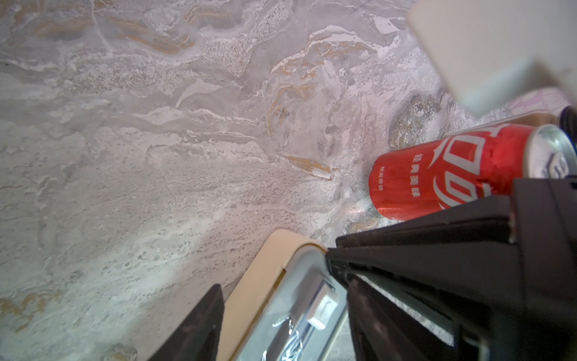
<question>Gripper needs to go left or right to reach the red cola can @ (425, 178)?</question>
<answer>Right</answer>
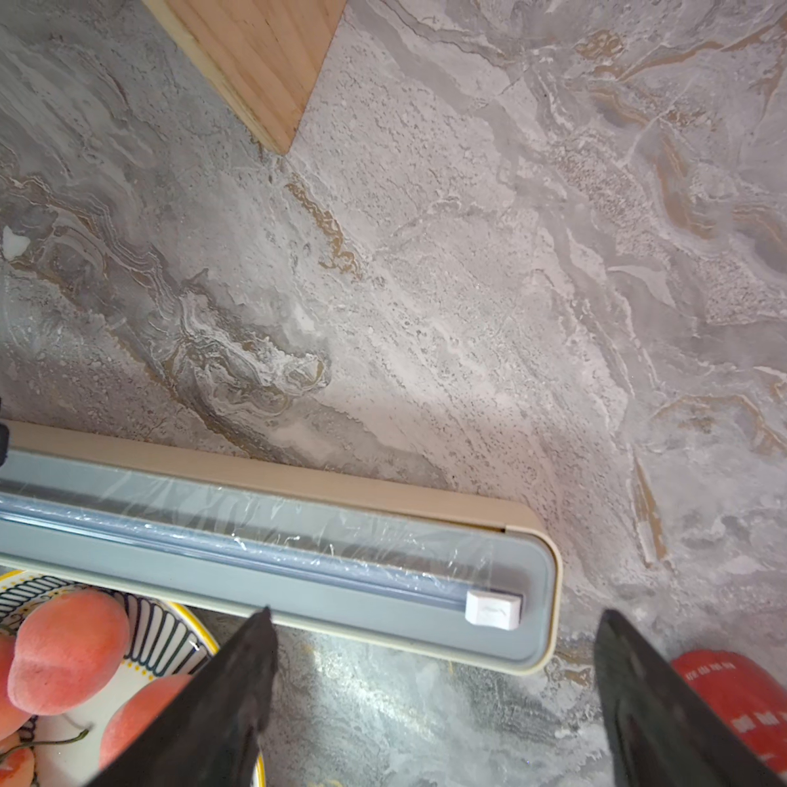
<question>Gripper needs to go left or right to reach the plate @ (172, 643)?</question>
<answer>Left</answer>
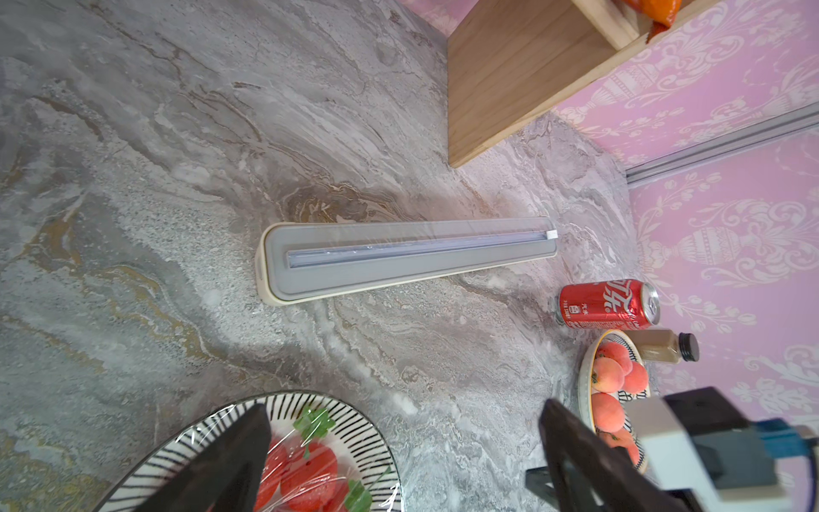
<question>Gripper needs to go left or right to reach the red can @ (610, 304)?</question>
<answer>Right</answer>
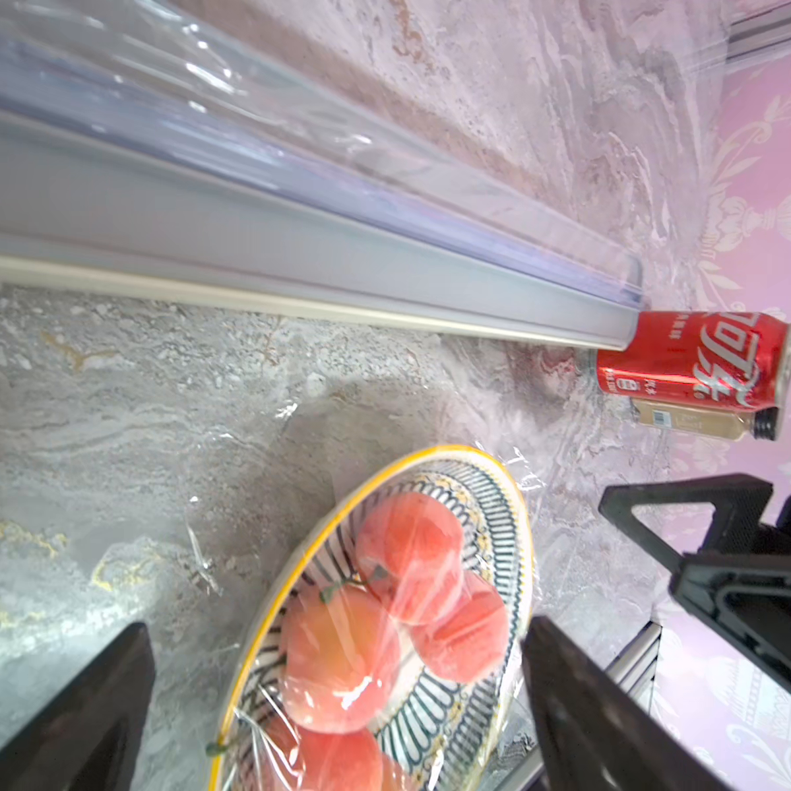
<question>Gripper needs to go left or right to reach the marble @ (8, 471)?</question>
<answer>Left</answer>
